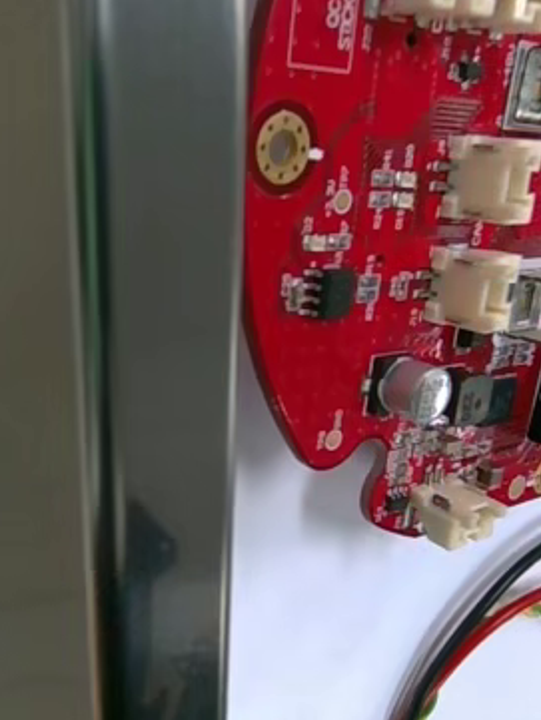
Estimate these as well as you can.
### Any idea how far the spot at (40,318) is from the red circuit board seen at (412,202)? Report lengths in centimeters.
about 6 centimetres

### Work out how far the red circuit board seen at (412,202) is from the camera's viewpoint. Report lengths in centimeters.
about 12 centimetres

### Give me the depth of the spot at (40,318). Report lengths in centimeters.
about 10 centimetres

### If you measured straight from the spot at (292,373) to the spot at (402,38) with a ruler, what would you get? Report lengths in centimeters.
about 5 centimetres

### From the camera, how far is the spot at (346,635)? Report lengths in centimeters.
about 15 centimetres

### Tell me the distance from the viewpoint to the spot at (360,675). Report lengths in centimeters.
about 16 centimetres

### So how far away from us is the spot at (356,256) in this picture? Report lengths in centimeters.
about 12 centimetres

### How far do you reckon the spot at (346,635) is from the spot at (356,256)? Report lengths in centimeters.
about 8 centimetres

